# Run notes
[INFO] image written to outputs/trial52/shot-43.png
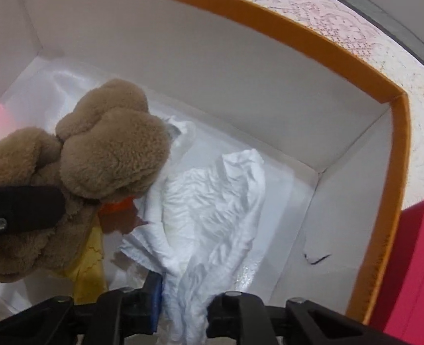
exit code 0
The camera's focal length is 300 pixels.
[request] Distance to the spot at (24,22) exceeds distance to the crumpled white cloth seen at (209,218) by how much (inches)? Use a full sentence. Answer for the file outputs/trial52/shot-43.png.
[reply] The depth offset of the spot at (24,22) relative to the crumpled white cloth seen at (209,218) is 3.3 inches.
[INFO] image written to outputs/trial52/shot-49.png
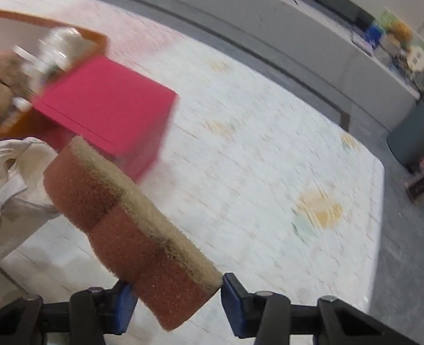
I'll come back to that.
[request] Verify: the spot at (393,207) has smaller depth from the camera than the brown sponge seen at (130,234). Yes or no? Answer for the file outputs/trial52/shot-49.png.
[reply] No.
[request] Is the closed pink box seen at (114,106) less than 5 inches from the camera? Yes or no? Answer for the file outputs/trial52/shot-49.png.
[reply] No.
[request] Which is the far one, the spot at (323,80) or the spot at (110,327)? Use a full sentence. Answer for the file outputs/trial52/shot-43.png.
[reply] Comparing the spot at (323,80) with the spot at (110,327), the object at greater depth is the spot at (323,80).
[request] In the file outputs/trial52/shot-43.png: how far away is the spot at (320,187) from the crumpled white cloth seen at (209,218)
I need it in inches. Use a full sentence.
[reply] Measured in 3D, the distance from the crumpled white cloth seen at (209,218) to the spot at (320,187) is 4.8 inches.
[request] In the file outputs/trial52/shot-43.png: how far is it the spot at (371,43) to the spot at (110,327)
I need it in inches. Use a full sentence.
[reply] The spot at (371,43) and the spot at (110,327) are 16.7 inches apart.
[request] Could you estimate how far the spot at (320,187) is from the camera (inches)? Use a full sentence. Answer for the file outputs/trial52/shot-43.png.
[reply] The distance between the lens and the spot at (320,187) is 8.5 inches.
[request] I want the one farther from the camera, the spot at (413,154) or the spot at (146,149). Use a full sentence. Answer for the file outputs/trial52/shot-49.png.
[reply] Looking at the spot at (413,154) and the spot at (146,149), the one further back is the spot at (413,154).
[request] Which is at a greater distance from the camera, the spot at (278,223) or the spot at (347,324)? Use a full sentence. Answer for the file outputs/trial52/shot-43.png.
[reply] For the spot at (278,223) versus the spot at (347,324), the deeper object is the spot at (278,223).
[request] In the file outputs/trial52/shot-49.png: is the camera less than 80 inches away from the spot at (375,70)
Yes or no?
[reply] Yes.
